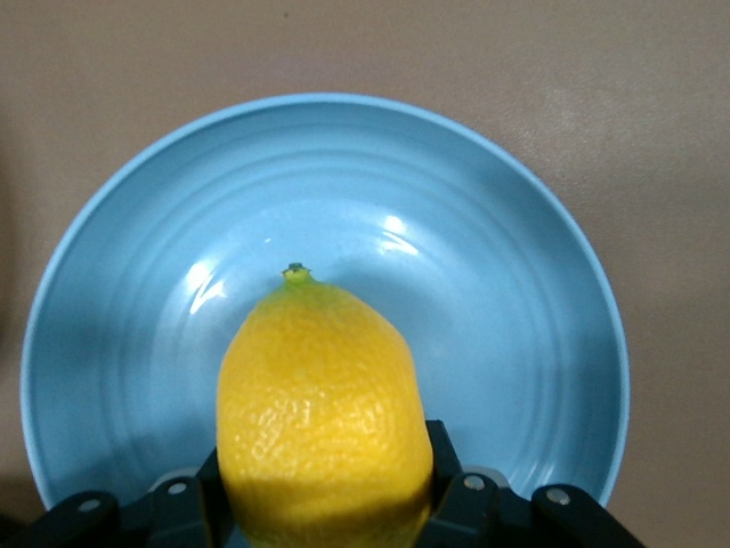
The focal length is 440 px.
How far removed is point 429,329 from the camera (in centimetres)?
15.7

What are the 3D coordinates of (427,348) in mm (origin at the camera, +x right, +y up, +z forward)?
(21, -26, 157)

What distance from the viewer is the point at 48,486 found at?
0.444 feet

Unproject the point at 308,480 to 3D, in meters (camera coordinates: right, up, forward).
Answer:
(-0.014, -0.047, 0.101)

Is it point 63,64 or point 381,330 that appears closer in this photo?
point 381,330

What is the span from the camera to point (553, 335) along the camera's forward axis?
15.4 cm

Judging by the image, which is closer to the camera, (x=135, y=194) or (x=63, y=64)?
(x=135, y=194)

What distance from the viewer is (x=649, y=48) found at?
159 mm

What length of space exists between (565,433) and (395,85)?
137 millimetres

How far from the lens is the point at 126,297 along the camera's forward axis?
0.481ft

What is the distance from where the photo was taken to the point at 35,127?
6.24 inches

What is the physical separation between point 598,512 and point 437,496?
0.04 meters

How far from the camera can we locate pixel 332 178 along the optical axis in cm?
15.1

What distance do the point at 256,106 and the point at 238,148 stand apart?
0.057ft

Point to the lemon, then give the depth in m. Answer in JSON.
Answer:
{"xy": [326, 418], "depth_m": 0.103}

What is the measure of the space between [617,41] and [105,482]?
23.5cm

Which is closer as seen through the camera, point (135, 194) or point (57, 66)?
point (135, 194)

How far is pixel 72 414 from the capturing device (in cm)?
14.1

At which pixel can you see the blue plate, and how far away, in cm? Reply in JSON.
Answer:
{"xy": [502, 287], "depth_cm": 15.6}
